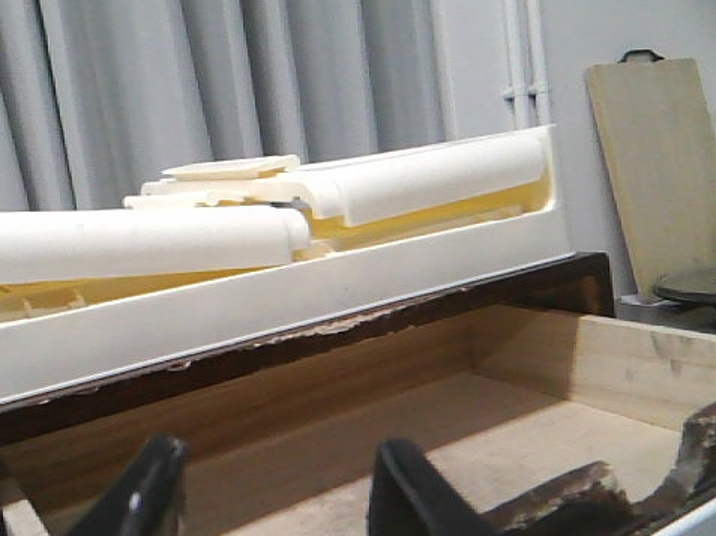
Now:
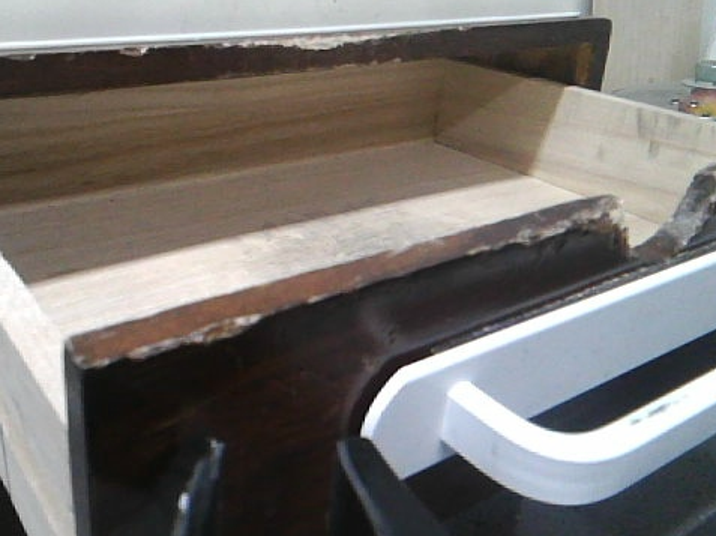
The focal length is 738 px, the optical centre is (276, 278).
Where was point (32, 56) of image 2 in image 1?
[96, 388]
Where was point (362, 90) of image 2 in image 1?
[394, 340]
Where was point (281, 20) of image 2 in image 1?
[303, 313]
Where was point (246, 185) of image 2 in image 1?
[298, 447]
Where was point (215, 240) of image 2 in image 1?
[271, 512]
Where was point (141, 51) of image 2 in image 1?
[185, 365]
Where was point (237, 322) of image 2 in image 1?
out of view
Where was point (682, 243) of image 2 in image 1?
[688, 491]
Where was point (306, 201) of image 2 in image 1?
[355, 457]
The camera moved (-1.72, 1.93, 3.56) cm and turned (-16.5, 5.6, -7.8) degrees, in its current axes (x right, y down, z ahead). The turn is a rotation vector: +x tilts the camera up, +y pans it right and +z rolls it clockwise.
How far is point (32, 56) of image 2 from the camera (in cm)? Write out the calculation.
Same point in image 1: (96, 388)
Lens distortion: small
With the camera's turn undone = (96, 388) rotated by (16.5, -5.6, 7.8) degrees = (17, 143)
Parallax in y = 143 - 56 = 87 px
Pixels from centre = 143 - 278 = -135 px
Depth = (focal length * move down - pixels from centre * move ahead) / parallax = (738 * 1.93 - (-135) * 3.56) / 87 = (1424.34 - (-480.6)) / 87 = 1904.94 / 87 = 21.9 cm
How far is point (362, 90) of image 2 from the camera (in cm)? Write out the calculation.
Same point in image 1: (394, 340)
Lens distortion: small
With the camera's turn undone = (394, 340) rotated by (16.5, -5.6, 7.8) degrees = (327, 137)
Parallax in y = 137 - 90 = 47 px
Pixels from centre = 137 - 278 = -141 px
Depth = (focal length * move down - pixels from centre * move ahead) / parallax = (738 * 1.93 - (-141) * 3.56) / 47 = (1424.34 - (-501.96)) / 47 = 1926.3 / 47 = 41.0 cm
